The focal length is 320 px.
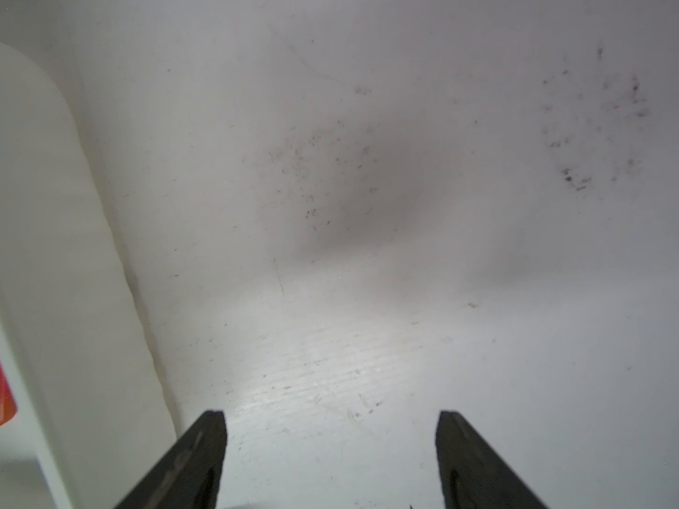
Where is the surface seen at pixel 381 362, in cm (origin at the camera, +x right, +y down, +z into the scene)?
(1.9, 4.6, 14.7)

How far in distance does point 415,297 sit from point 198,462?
9.8 centimetres

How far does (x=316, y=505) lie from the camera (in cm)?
16.4

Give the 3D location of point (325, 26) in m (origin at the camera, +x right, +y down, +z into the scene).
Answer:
(-0.006, -0.084, 0.124)

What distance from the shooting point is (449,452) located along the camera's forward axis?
8.9cm

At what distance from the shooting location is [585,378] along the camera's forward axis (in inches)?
5.55

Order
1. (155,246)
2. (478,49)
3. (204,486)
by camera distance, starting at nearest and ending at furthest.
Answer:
(204,486) < (478,49) < (155,246)

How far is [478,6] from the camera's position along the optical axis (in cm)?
11.9

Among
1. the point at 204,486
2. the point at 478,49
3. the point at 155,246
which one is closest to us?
the point at 204,486

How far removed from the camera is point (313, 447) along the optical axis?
0.519 feet

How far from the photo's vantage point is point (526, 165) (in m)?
0.128

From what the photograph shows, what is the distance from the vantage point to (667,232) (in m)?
0.128

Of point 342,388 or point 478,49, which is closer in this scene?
point 478,49

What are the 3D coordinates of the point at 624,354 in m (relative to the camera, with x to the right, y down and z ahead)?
(0.117, 0.038, 0.138)

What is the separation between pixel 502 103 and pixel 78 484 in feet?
0.633

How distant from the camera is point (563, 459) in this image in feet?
0.486

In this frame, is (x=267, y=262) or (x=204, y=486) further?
(x=267, y=262)

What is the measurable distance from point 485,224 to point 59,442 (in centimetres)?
16.5

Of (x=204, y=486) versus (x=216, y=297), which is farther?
(x=216, y=297)

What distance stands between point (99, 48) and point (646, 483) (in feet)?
0.978

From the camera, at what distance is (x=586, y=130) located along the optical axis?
12.4 centimetres

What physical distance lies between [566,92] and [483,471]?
4.89 inches

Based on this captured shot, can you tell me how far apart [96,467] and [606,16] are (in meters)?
0.232
